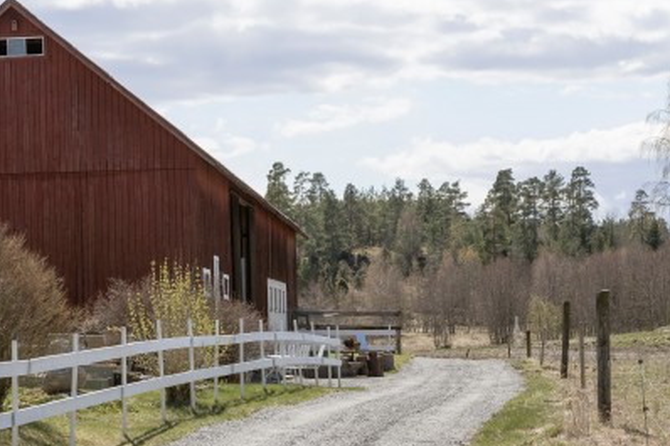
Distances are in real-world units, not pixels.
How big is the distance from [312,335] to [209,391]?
7.69 metres

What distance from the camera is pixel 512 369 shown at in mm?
40749

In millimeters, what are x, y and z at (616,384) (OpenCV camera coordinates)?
(5667, 3251, 28699)

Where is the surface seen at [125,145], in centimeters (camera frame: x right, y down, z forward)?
(-509, -188, 3418)

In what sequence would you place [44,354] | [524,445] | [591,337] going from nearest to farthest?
[524,445] → [44,354] → [591,337]

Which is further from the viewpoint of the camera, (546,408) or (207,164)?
(207,164)

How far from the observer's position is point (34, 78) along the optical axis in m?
34.3

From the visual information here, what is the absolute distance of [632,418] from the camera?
66.1 feet

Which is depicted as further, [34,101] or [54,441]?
[34,101]

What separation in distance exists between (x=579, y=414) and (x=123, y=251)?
17573mm

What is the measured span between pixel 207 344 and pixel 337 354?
55.4 ft

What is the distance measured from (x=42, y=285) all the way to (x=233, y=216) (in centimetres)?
1780

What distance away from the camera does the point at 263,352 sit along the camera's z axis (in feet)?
97.0

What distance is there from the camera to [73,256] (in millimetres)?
34226

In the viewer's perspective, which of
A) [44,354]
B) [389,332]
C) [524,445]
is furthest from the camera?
[389,332]

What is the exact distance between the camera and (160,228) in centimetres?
3406

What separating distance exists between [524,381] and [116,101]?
11786 mm

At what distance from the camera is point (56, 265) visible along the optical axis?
3421cm

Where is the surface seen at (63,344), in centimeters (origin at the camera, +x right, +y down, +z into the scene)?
(-489, 218, 2528)

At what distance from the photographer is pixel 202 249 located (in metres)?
34.8

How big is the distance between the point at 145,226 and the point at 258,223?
1190cm

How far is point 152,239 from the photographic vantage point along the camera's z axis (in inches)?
1345

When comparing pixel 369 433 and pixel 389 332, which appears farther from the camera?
pixel 389 332
